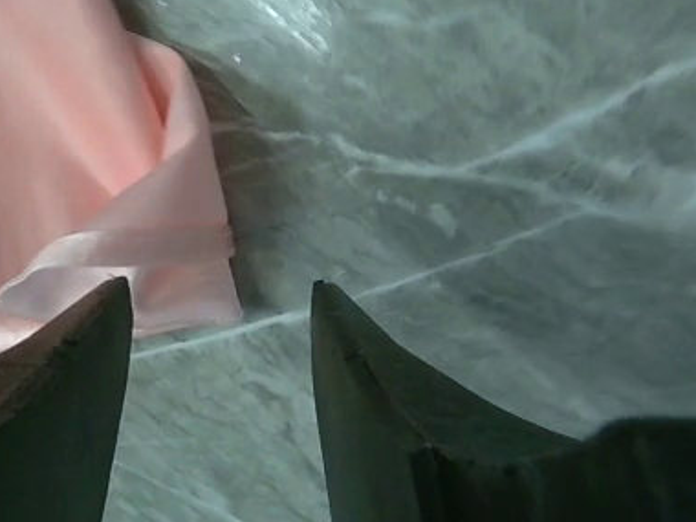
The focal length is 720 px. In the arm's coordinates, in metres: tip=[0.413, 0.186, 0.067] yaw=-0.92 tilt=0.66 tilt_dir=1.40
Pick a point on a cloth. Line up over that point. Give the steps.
Cloth: at (6, 151)
Going straight down, the gripper lands at: (318, 209)
Error right in the picture: about -0.094 m
Error up in the picture: about 0.006 m
Picture right, in the arm's axes = (cos(yaw), sin(yaw)) = (cos(-0.92), sin(-0.92)) = (0.606, -0.796)
Picture up, in the arm's axes = (-sin(yaw), cos(yaw)) = (0.796, 0.606)
Move = error right * picture right + error up * picture up = -0.094 * (0.606, -0.796) + 0.006 * (0.796, 0.606) = (-0.052, 0.078) m
Target = tip + move = (0.413, 0.186) + (-0.052, 0.078) = (0.361, 0.264) m
Length of the move = sqrt((-0.052)^2 + 0.078^2) = 0.094 m
Lined up already (within 0.02 m)? 0.094 >= 0.02, so no
